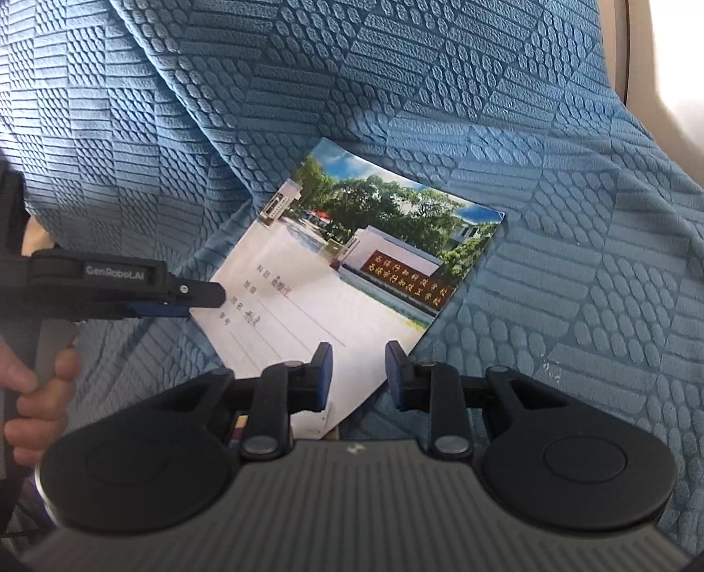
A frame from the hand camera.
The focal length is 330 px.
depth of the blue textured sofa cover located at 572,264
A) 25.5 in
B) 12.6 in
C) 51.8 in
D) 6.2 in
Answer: D)
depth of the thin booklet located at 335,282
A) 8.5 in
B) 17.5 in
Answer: A)
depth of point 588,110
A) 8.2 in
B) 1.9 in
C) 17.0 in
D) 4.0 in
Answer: A)
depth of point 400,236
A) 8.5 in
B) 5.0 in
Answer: A)
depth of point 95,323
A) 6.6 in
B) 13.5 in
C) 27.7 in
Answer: B)
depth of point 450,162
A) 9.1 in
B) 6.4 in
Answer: A)
